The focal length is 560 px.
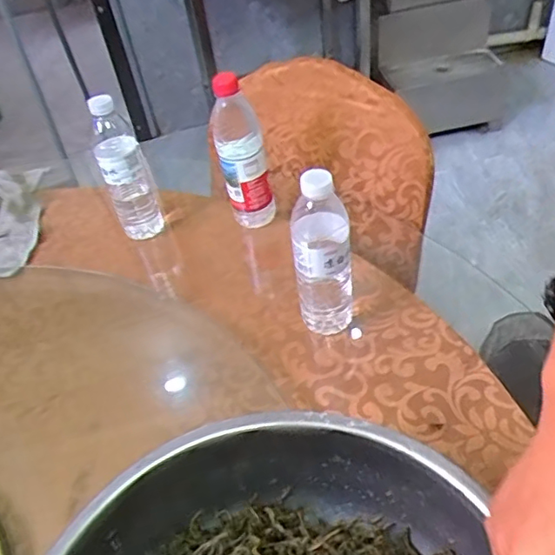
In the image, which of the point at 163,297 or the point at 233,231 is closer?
the point at 163,297

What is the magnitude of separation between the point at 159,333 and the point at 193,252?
0.163 metres

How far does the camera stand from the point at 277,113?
85.9 centimetres

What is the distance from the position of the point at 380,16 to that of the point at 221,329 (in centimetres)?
152.0

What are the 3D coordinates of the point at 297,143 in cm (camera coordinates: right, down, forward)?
(3.2, -20.9, 87.3)

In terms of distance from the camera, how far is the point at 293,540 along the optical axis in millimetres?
437

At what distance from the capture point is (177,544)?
0.455m

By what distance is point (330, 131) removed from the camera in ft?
2.750

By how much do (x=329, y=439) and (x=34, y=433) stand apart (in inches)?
15.07

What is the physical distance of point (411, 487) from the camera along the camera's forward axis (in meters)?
0.423

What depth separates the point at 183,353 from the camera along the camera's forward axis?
0.679m

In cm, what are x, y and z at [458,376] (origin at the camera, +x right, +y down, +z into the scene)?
(20.2, 11.0, 62.1)

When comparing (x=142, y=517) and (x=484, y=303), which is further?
(x=484, y=303)

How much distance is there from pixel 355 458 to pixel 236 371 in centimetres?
24.9

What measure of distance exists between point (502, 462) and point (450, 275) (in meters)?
1.231

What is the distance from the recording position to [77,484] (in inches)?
23.05

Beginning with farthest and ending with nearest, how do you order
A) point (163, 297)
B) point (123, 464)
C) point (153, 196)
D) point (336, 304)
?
1. point (153, 196)
2. point (163, 297)
3. point (336, 304)
4. point (123, 464)

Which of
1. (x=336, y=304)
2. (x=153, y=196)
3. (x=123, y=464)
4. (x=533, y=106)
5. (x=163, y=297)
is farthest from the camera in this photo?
(x=533, y=106)

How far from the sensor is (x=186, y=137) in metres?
2.585

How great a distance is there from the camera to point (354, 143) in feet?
2.688

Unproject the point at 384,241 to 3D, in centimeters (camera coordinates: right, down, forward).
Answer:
(16.3, -5.5, 85.5)

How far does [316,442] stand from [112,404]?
30.3 centimetres
